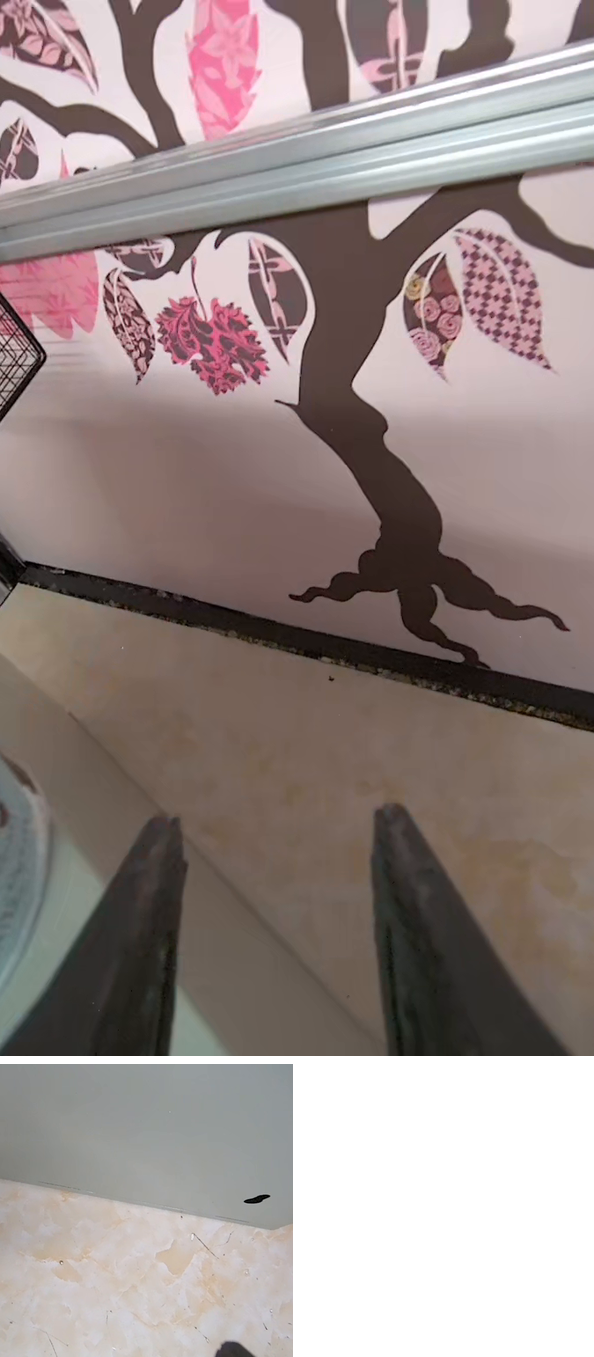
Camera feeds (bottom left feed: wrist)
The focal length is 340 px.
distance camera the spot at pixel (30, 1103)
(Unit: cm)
19.3 cm.
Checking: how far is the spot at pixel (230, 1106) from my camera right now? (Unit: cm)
20.7 cm.
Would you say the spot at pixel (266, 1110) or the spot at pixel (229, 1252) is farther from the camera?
The spot at pixel (229, 1252).
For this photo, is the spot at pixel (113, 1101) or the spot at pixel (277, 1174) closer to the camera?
The spot at pixel (113, 1101).
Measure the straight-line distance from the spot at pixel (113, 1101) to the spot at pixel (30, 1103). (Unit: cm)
5.1 cm.
